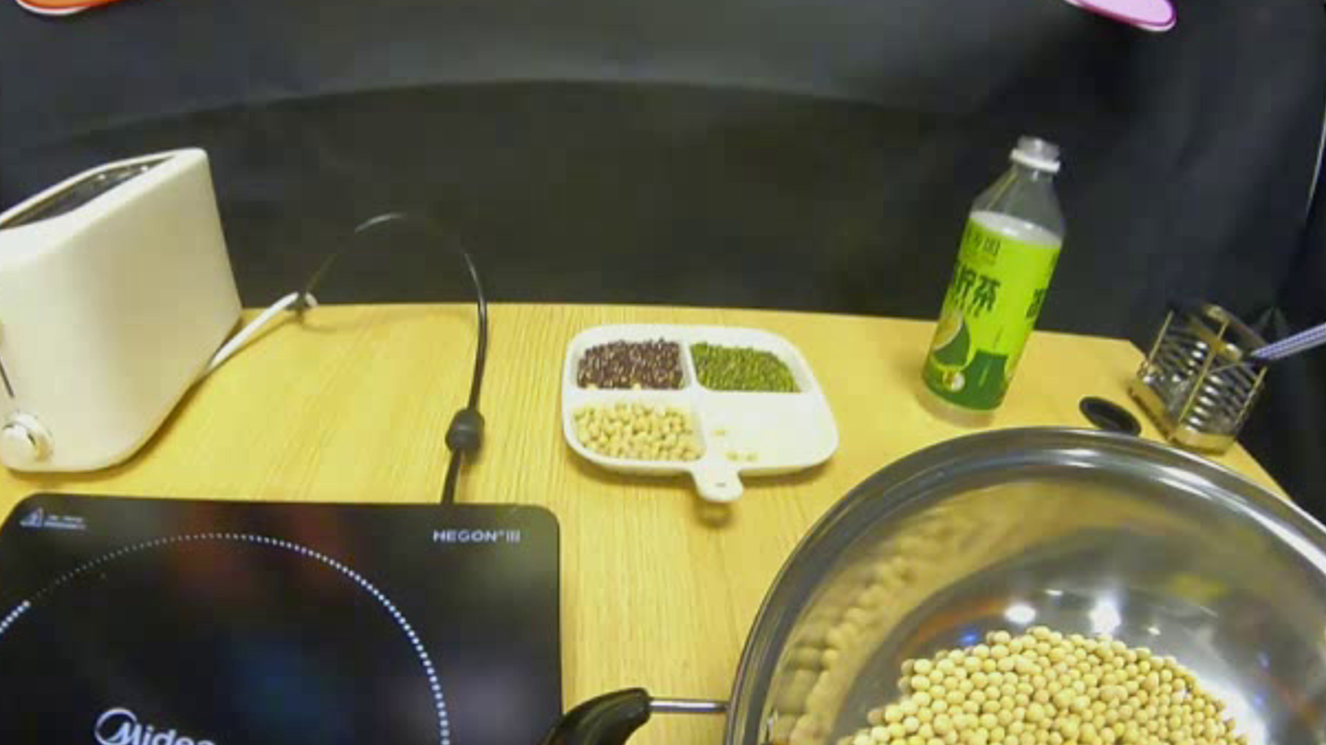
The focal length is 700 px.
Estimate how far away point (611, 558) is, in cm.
29.6
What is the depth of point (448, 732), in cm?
18.0
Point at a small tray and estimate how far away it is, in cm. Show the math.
Pixel: (765, 428)
Opposite edges: (560, 407), (833, 418)
Span in pixels = √((833 - 560)² + (418 - 407)²) = 273 px
Actual span ≈ 14.8 cm
Depth = focal length · actual span / span in pixels = 700 · 14.8 / 273 = 37.9 cm
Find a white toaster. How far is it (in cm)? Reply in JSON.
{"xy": [80, 296], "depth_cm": 25.6}
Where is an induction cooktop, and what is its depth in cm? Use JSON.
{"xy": [216, 671], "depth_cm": 18.4}
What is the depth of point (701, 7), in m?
0.46
